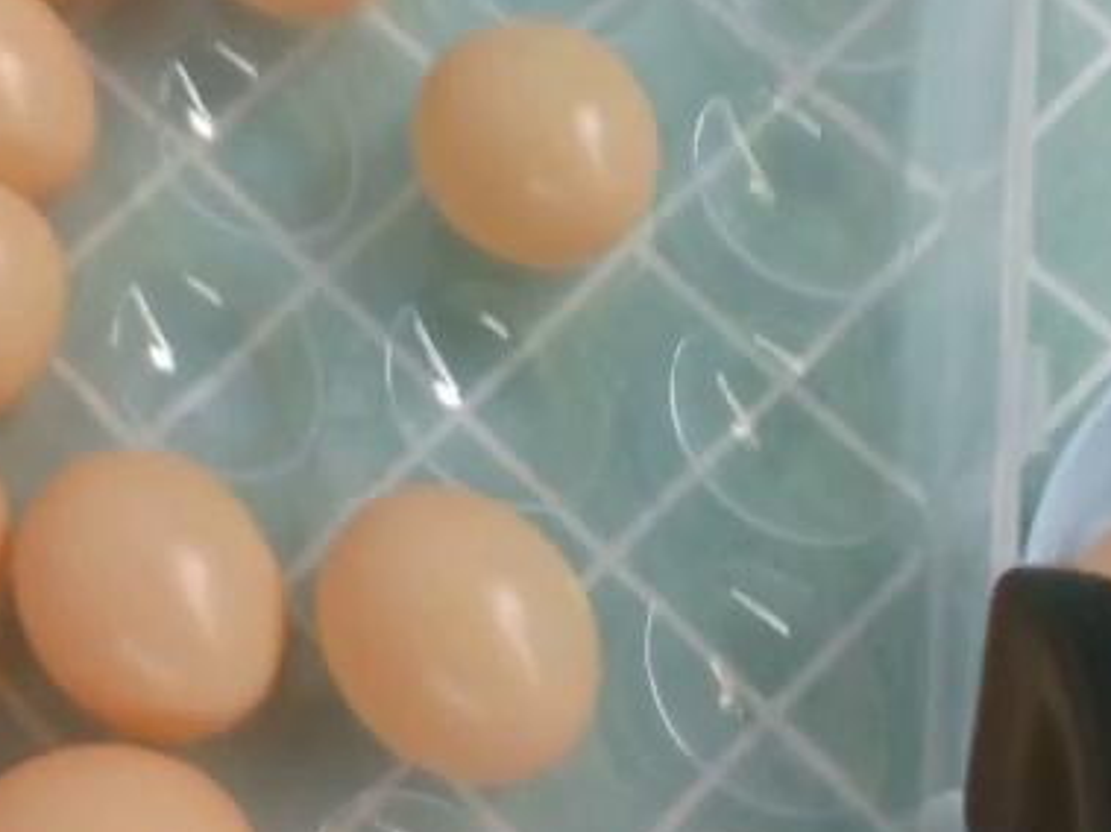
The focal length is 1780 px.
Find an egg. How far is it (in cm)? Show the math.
Location: (458, 634)
Endpoints: (348, 525), (571, 748)
Apparent span = √((571 − 348)² + (748 − 525)²) = 315 px
True span ≈ 5.4 cm
Depth = focal length × true span / apparent span = 1780 × 5.4 / 315 = 30.5 cm
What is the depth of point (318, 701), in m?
0.327
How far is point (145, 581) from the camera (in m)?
0.299
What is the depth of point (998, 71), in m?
0.358
